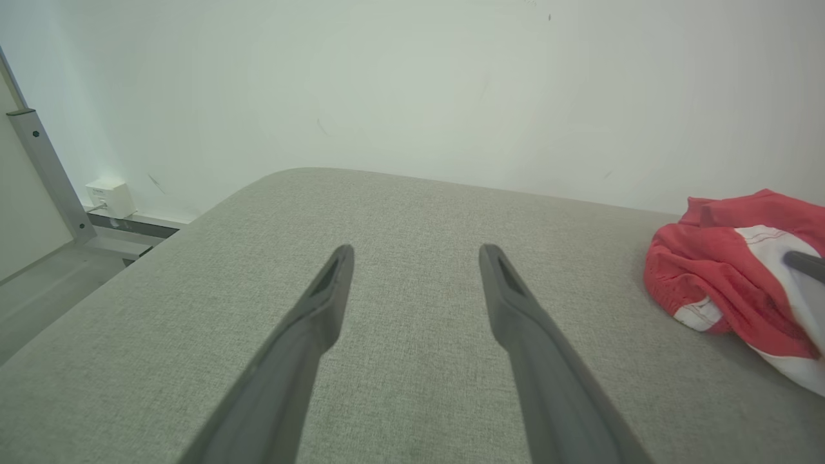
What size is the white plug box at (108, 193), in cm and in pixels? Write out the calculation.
Real size ≈ 10.8 cm
Edges: (103, 179), (118, 218)
Size in the image = sqrt((118 - 103)^2 + (218 - 179)^2) = 42 px
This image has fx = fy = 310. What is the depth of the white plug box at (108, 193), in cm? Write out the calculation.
Depth = focal length * real size / size in the image = 310 * 10.8 / 42 = 79.7 cm
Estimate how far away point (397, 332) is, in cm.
23.4
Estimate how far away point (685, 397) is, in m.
0.202
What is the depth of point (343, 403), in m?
0.190
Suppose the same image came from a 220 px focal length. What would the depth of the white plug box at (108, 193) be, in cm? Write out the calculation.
Depth = focal length * real size / size in the image = 220 * 10.8 / 42 = 56.6 cm
